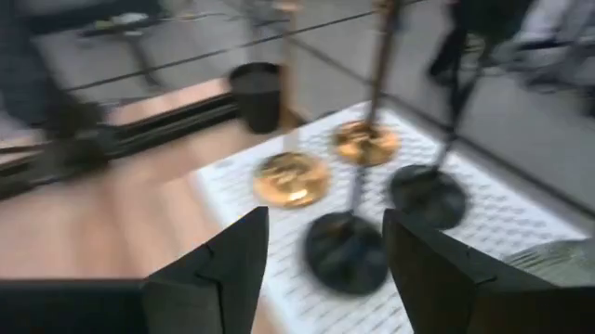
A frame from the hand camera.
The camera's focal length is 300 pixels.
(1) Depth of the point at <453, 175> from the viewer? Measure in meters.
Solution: About 0.277 m.
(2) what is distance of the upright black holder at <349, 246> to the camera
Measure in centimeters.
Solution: Looks like 21.6 cm.
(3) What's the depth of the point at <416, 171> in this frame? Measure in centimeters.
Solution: About 27.2 cm from the camera.
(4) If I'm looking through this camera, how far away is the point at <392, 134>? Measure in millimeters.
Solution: 312 mm.
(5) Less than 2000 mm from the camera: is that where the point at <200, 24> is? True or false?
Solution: False.
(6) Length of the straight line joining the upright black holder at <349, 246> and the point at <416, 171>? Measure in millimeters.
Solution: I'd say 105 mm.
